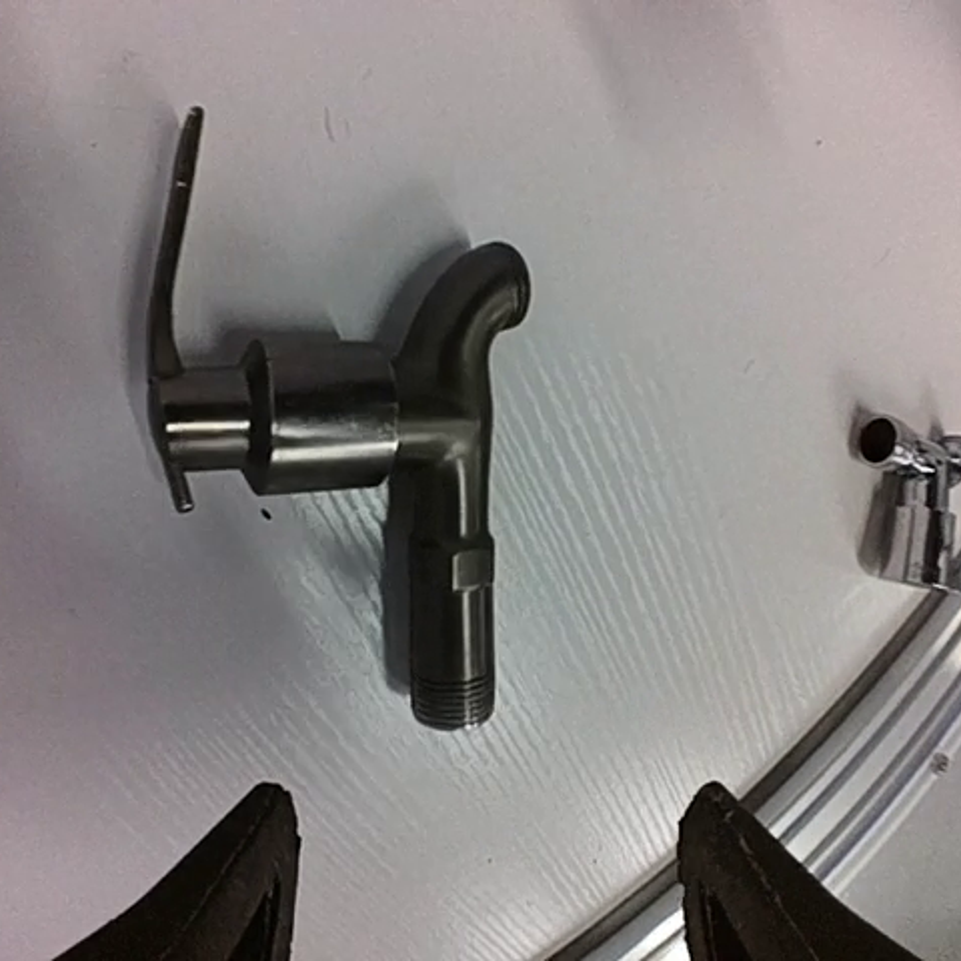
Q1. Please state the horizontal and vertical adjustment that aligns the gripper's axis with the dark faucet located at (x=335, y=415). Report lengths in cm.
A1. 2.9 to the left / 4.5 up

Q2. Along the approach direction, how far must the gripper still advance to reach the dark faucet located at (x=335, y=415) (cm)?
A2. 4.9

